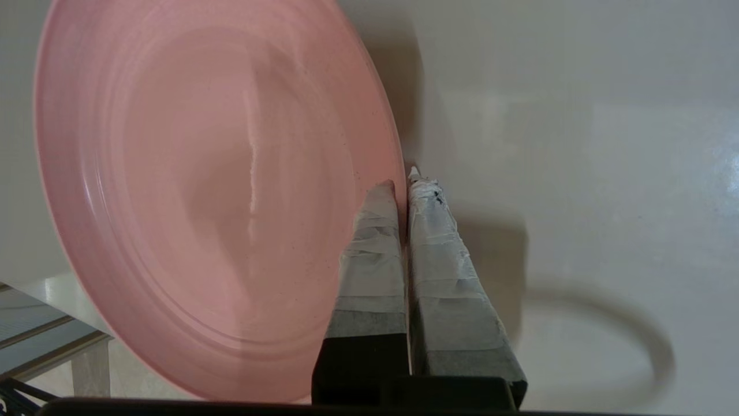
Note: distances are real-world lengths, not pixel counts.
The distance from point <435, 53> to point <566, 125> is 6.0 cm.
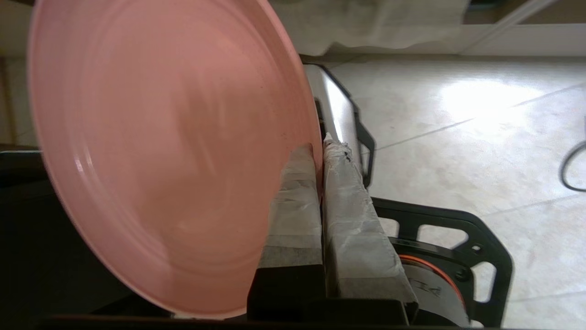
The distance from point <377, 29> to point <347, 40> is 7.8 cm.
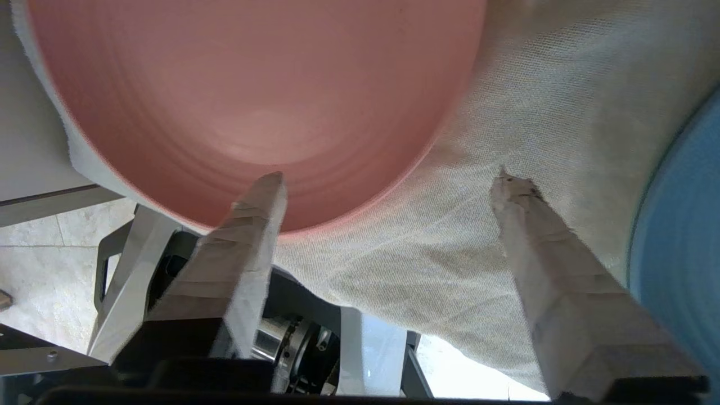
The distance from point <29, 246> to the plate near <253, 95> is 130.3 cm.
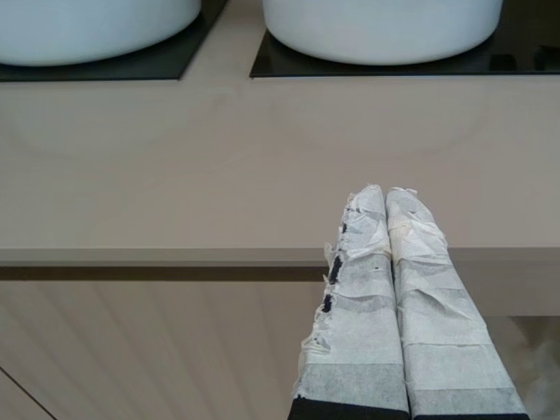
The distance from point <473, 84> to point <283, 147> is 20.2 cm.
